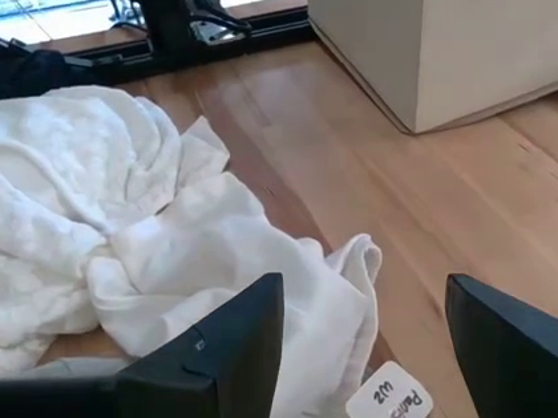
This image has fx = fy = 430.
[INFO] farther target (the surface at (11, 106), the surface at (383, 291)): The surface at (11, 106)
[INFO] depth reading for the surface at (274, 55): 56cm
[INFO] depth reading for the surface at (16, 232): 29cm
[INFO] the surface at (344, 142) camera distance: 41cm
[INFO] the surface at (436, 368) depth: 25cm
